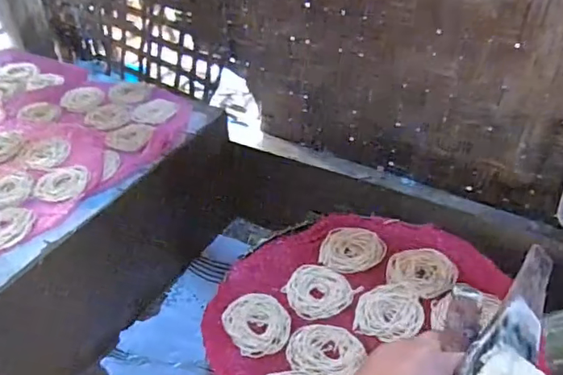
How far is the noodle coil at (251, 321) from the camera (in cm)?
57.2
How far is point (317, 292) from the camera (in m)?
0.60
